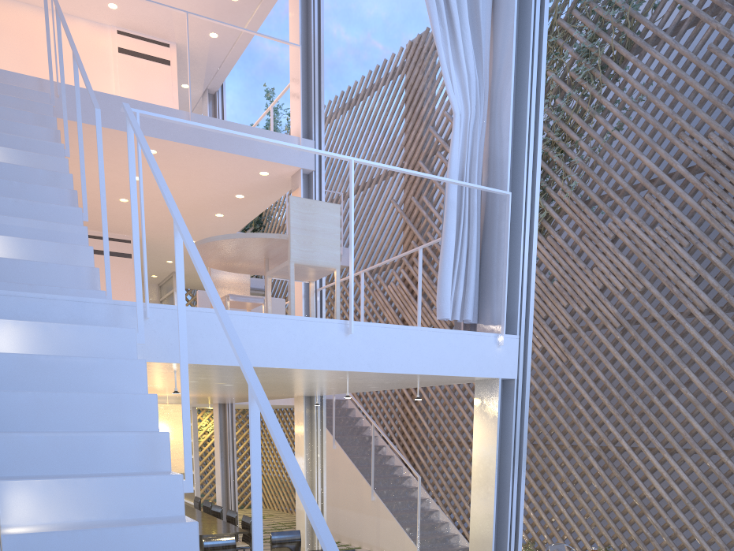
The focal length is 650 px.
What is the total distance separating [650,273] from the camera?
5688mm

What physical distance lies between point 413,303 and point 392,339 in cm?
356

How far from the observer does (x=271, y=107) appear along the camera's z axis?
17.1 feet

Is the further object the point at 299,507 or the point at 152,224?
the point at 152,224

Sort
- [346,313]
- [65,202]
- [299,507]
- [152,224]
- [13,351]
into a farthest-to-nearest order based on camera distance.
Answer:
[346,313]
[152,224]
[299,507]
[65,202]
[13,351]

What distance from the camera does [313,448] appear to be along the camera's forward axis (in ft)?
13.6

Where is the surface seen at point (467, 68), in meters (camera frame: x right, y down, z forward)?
(0.36, -0.69, 2.85)

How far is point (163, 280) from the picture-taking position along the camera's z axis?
24.3 feet

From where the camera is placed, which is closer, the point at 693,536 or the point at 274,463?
the point at 693,536

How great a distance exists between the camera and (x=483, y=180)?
2.85m

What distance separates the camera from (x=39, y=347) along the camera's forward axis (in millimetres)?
1706

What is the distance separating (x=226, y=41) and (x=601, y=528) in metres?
4.32

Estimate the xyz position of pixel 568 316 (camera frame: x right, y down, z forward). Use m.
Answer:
(1.34, 0.26, 4.57)

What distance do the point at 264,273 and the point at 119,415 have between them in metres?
1.62

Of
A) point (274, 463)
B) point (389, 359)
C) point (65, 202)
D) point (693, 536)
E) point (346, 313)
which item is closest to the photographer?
point (389, 359)

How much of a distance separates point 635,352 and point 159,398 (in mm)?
3177

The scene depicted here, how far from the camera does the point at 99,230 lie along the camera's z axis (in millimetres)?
5666

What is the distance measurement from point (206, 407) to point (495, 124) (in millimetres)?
5050

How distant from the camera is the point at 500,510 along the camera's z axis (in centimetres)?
255

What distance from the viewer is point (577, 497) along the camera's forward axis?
4.19m

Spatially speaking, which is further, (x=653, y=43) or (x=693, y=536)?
(x=653, y=43)

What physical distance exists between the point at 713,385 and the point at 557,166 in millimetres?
1949

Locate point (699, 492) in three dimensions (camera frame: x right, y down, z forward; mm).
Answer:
(1906, 1160, 3571)
